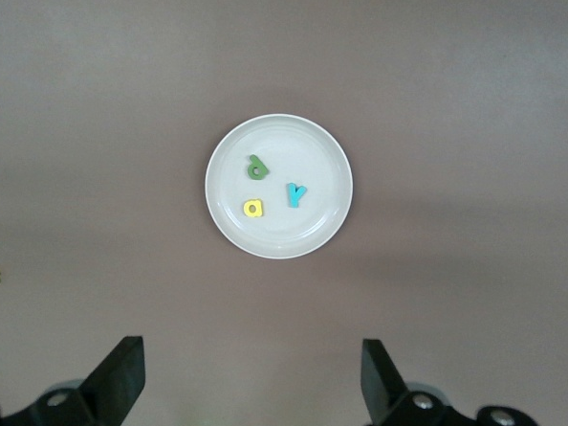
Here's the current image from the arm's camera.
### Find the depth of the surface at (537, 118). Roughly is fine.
roughly 20 inches

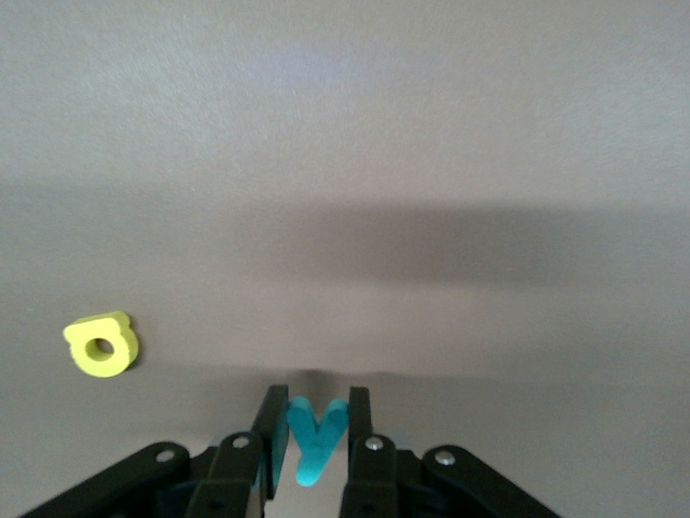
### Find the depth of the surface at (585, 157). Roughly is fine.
roughly 6 inches

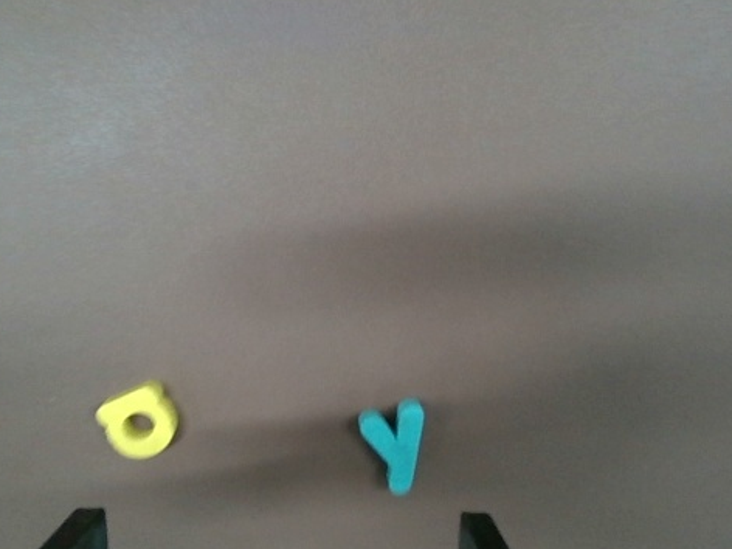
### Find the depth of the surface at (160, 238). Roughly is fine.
roughly 8 inches

